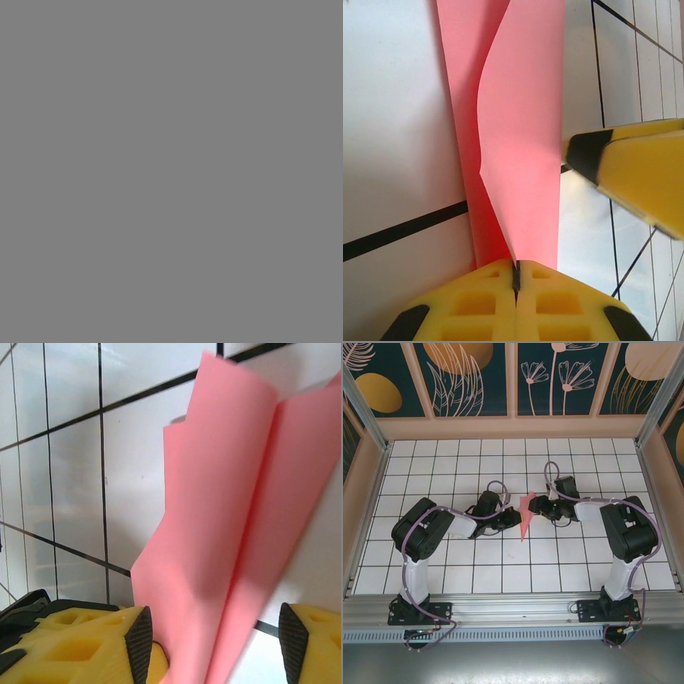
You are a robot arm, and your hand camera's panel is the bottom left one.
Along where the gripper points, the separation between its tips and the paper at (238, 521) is 24 mm.
